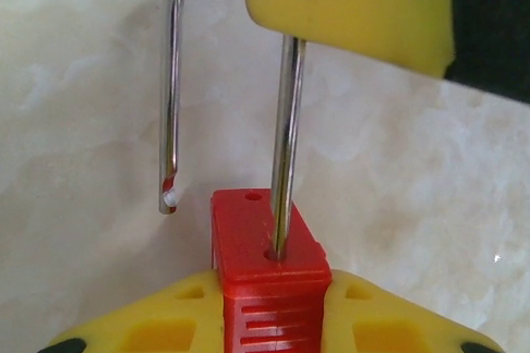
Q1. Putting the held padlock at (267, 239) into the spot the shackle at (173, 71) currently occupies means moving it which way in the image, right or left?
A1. Left

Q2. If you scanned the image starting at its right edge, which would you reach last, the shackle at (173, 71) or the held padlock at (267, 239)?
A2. The shackle

